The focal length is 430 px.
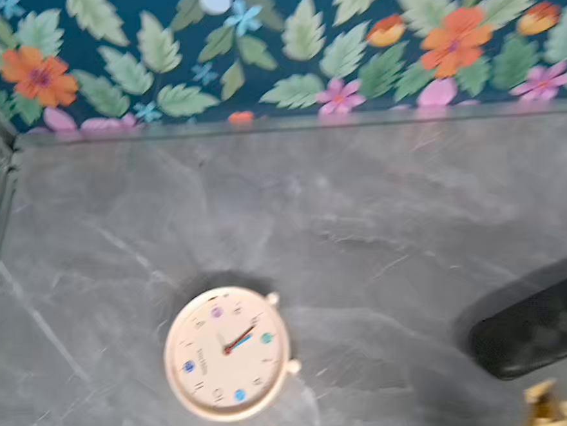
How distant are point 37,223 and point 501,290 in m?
0.55

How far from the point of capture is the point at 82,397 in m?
0.43

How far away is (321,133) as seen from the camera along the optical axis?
0.58 metres

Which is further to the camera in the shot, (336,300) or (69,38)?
(69,38)

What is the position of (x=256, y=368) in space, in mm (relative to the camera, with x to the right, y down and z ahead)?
(-28, 144, 409)

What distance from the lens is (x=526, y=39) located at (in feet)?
1.72

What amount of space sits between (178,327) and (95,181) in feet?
0.80

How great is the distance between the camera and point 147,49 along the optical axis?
1.695 feet

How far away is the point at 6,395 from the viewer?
435 millimetres

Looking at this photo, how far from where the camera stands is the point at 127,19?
0.49 m

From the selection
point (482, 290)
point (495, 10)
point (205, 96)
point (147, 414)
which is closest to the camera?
point (147, 414)

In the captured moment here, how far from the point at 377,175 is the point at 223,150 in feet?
0.65

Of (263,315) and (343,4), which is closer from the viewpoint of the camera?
(263,315)

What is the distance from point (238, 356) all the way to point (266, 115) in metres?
0.31

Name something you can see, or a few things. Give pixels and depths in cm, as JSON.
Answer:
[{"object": "black case", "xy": [552, 323], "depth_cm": 41.1}, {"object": "round pinkish clock", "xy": [230, 352], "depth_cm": 41.7}]

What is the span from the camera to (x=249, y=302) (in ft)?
1.45

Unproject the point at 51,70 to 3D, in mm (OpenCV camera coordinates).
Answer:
(-281, -158, 530)

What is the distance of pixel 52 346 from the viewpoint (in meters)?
0.46
